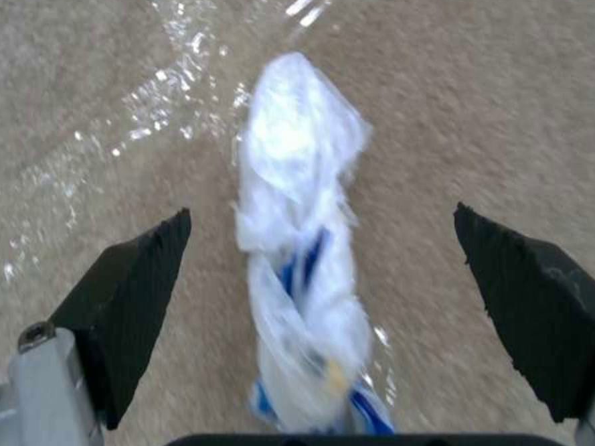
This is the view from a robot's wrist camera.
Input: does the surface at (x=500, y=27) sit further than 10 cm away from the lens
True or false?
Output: True
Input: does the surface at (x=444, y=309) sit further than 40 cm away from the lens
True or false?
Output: False
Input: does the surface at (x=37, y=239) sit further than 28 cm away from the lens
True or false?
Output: False
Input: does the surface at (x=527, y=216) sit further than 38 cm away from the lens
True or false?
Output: False
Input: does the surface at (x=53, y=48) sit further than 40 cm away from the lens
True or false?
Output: False
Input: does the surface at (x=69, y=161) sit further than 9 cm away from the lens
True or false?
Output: True
